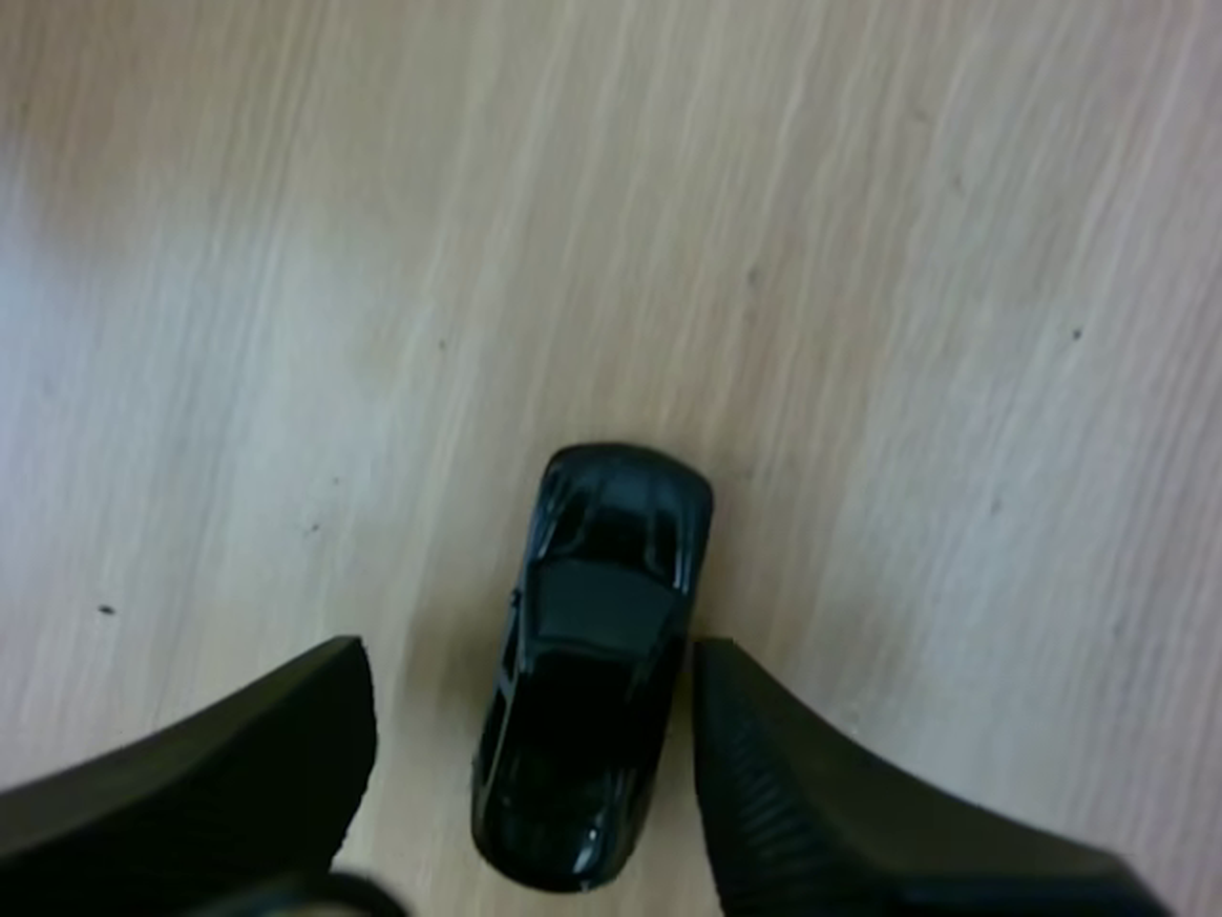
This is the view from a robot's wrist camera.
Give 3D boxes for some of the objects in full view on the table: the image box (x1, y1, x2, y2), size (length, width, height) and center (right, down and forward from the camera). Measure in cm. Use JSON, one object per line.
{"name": "black toy car", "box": [472, 443, 712, 892], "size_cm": [6.7, 2.7, 1.9], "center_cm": [-0.3, 3.2, 11.9]}

